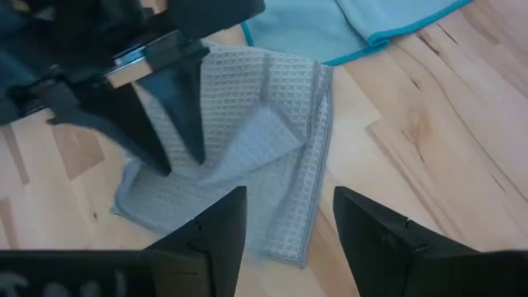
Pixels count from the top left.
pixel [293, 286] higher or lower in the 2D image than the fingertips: Lower.
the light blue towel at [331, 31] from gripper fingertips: 22.6 centimetres.
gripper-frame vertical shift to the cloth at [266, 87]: Up 2.1 centimetres.
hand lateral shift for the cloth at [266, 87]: Left 0.9 centimetres.
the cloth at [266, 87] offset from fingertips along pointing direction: 16.8 centimetres.
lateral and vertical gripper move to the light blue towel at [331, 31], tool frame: Right 5.8 centimetres and up 7.4 centimetres.
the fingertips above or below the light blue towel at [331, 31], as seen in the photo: Below.
